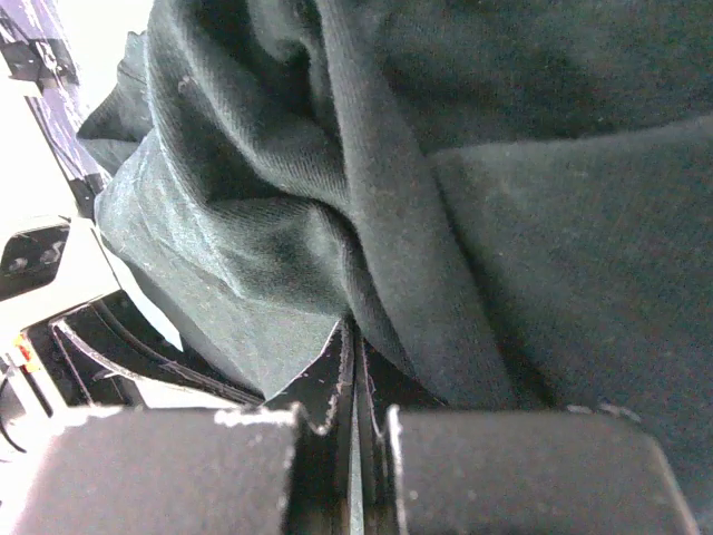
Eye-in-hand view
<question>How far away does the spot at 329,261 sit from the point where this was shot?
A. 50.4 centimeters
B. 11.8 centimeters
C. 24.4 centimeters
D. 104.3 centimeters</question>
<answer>B</answer>
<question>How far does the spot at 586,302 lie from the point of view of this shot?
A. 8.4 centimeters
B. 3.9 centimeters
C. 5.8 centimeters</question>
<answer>A</answer>
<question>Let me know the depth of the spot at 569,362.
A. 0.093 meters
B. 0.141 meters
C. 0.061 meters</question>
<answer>A</answer>
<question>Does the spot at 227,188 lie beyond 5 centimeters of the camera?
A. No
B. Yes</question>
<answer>B</answer>
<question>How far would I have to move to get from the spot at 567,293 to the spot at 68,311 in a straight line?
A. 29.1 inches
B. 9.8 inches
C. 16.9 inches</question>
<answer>B</answer>
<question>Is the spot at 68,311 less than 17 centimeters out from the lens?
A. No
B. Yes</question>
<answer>A</answer>
